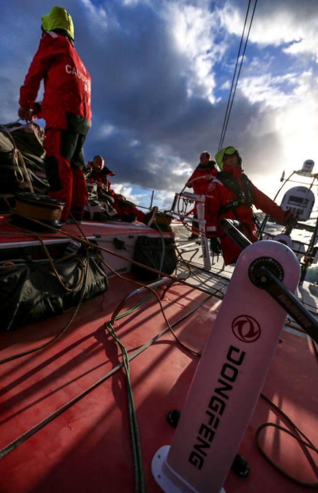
(1) Tell me how long the sailor wearing red gloves @ (60, 108) is, end to end. Round it.
Solution: 5 feet
(2) Of the black winch handle @ (288, 302) and the red sailing trousers @ (66, 170), which sits deeper in the scene?
Solution: The red sailing trousers
(3) Between the red sailing trousers @ (66, 170) and the red foul weather jacket @ (58, 82), how far is it? Round it.
Solution: 2 feet
(4) What's the depth to the red foul weather jacket @ (58, 82)? Round it.
Solution: 6 feet
(5) Determine whether the sailor wearing red gloves @ (60, 108) or the life jacket harness @ (236, 190) is closer to the camera.
Solution: The sailor wearing red gloves
(6) Before I do anything, I need to know how wide the red foul weather jacket @ (58, 82) is. Round it.
Solution: 2 feet
(7) Let me know whether the black winch handle @ (288, 302) exceeds 0.1 feet in width. True or false?
Solution: True
